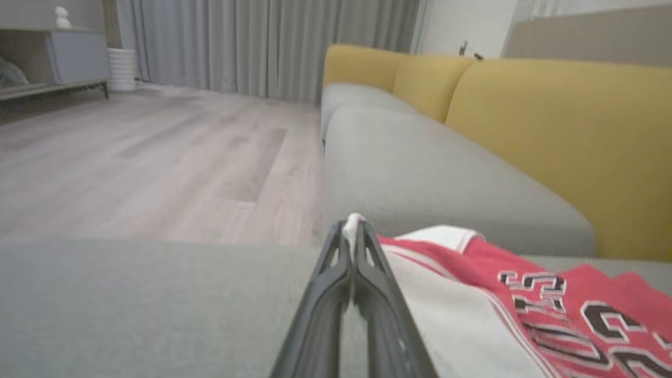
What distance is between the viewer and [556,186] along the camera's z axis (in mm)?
739

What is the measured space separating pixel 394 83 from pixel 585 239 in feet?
7.289

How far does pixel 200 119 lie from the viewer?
2.140 m

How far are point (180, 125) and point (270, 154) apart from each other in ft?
2.412

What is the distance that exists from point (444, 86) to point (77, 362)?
1.670m

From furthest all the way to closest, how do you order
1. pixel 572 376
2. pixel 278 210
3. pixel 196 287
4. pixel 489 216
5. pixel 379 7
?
pixel 379 7, pixel 278 210, pixel 489 216, pixel 196 287, pixel 572 376

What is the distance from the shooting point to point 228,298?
0.780ft

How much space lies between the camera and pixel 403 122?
1.124m

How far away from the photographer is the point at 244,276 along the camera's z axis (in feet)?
0.872

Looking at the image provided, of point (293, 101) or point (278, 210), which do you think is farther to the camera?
point (293, 101)

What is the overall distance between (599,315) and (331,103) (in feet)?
5.635

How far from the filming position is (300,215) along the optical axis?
1093 millimetres

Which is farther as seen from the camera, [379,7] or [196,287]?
[379,7]

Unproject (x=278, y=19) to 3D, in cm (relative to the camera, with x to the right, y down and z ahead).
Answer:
(-59.3, -175.5, 308.9)

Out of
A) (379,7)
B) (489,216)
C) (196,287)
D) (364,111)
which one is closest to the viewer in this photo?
(196,287)

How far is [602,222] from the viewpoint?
0.600 meters

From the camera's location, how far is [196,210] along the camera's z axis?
1037mm

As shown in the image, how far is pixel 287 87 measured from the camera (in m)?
3.363

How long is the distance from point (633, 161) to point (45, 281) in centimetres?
94.8

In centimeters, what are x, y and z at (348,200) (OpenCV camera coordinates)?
(2.6, 2.3, 57.2)

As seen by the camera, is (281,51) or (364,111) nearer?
(364,111)

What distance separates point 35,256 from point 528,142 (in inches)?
43.38

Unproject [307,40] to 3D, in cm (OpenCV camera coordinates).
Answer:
(-30.0, -159.1, 318.8)
